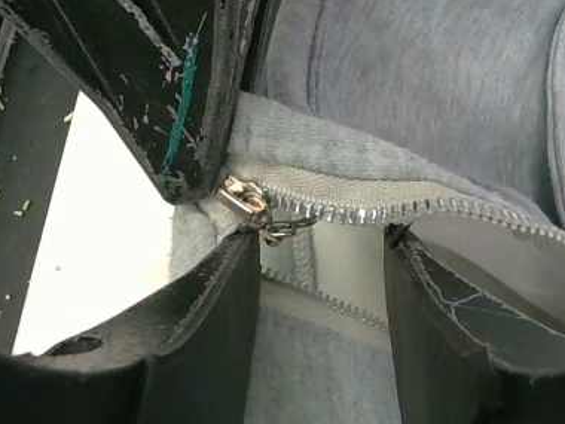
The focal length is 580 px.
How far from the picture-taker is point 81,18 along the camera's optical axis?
0.363 ft

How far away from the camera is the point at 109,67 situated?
0.386ft

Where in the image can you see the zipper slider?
[241,194]

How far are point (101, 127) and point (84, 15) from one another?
14.3 cm

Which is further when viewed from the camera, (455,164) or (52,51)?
(455,164)

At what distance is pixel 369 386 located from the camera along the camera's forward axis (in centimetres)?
18.3

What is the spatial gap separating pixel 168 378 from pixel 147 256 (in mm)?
173

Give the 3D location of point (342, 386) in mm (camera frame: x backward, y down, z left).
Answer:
(-181, 53, -19)

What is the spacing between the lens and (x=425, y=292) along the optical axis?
9.7 centimetres

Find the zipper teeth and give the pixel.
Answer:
(446, 213)

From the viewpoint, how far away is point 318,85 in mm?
190

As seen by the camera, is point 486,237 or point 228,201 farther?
point 486,237

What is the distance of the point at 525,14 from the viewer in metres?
0.236

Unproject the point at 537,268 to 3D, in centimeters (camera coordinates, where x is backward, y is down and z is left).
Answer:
(-18.5, 1.8, -8.3)

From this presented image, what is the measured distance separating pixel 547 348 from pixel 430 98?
15.8 centimetres

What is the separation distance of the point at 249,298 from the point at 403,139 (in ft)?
0.339

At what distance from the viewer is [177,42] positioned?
10.8 cm

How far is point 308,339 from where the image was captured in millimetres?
181
